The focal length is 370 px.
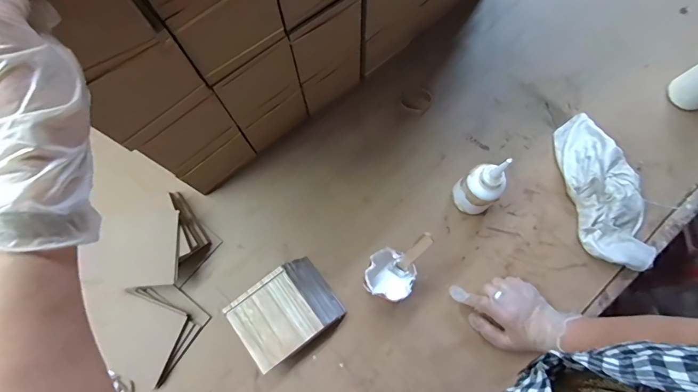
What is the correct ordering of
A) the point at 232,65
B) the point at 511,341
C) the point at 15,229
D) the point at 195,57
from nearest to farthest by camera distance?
the point at 15,229 → the point at 195,57 → the point at 232,65 → the point at 511,341

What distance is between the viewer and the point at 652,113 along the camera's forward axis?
2.092 ft

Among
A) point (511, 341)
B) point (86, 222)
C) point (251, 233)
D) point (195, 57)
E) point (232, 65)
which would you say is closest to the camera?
point (86, 222)

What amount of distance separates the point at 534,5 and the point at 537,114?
0.242 meters

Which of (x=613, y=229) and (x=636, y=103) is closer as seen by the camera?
(x=613, y=229)

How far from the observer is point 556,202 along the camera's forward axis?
60.4 centimetres

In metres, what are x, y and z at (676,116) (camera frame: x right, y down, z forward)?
(0.570, -0.138, 0.638)

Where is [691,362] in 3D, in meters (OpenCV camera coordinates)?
(0.207, 0.101, 0.222)

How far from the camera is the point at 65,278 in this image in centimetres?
19.1

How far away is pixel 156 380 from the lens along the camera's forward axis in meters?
0.542

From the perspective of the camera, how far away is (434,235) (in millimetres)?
600

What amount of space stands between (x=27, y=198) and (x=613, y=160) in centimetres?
69.9

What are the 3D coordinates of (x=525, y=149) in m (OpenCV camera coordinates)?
(0.304, -0.080, 0.634)

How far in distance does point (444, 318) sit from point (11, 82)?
1.812 ft

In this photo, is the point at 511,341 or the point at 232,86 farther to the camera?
the point at 511,341

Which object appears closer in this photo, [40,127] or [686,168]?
[40,127]

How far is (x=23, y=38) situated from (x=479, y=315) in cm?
57.1

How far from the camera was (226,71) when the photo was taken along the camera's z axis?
431 millimetres

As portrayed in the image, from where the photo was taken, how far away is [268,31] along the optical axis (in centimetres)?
42.6

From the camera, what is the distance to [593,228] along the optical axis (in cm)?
57.1

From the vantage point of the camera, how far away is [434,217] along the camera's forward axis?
607 mm

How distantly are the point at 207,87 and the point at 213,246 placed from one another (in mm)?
286

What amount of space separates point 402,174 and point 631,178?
351mm
